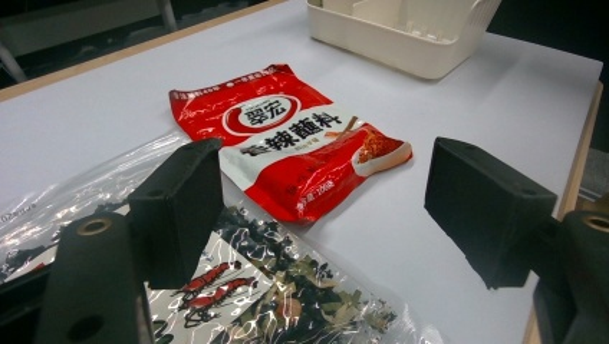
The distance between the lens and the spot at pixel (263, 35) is 485 mm.
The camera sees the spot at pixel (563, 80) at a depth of 400 mm.
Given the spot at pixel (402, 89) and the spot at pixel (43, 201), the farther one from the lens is the spot at pixel (402, 89).
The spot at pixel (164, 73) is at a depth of 389 mm.
